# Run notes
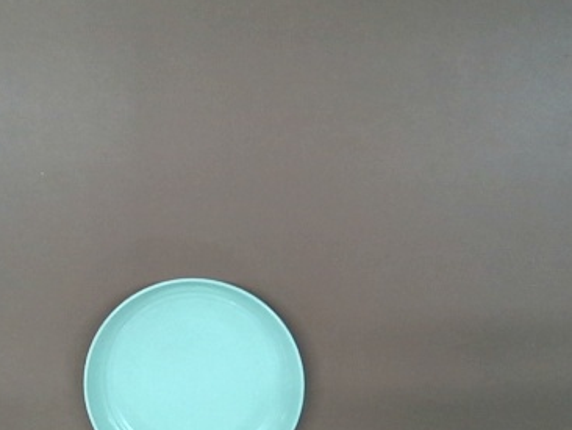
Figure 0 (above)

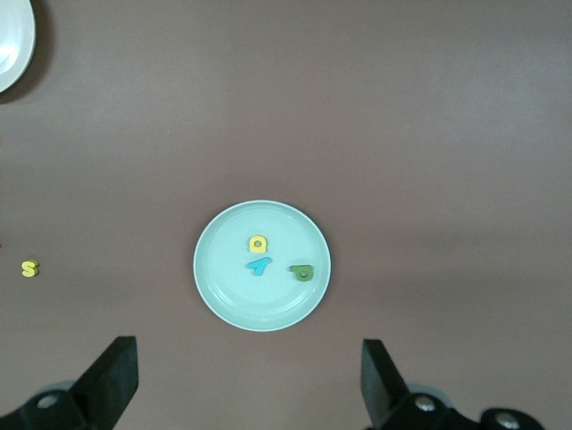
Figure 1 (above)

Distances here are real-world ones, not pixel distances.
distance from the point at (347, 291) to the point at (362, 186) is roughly 16.1 centimetres
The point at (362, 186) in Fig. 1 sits 55.9 centimetres from the camera.
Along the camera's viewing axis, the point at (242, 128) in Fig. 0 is 54.6 centimetres out.
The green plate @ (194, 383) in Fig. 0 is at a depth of 54.5 centimetres.
